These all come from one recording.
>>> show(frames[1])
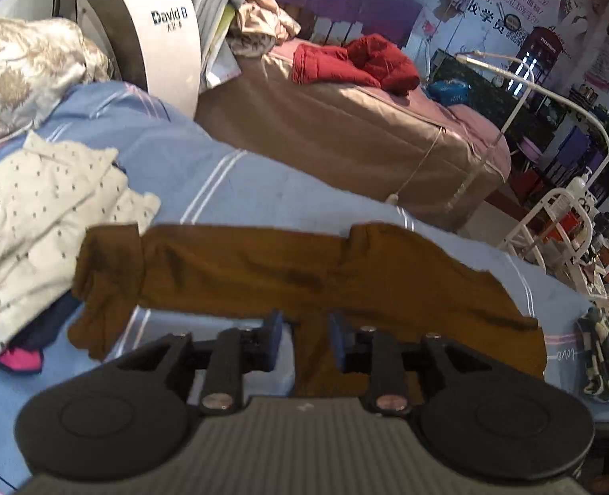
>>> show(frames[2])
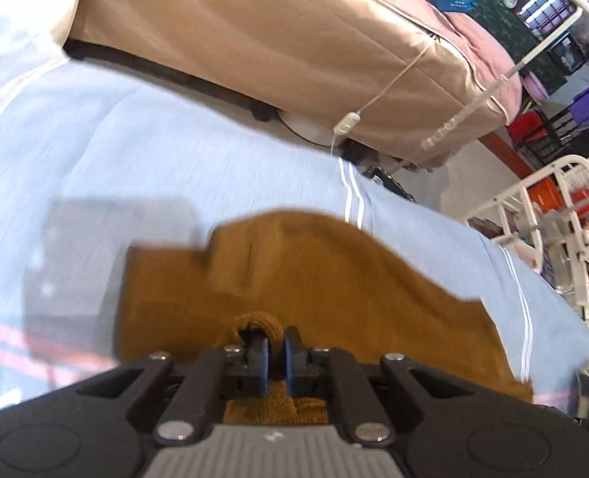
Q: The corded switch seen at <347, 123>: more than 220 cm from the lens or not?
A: No
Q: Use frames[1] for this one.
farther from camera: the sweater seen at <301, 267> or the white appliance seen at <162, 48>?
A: white appliance
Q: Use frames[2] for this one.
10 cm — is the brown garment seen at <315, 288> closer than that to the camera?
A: No
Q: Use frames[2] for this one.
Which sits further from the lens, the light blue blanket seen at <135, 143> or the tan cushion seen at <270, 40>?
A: tan cushion
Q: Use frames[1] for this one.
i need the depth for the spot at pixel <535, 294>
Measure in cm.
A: 48.4
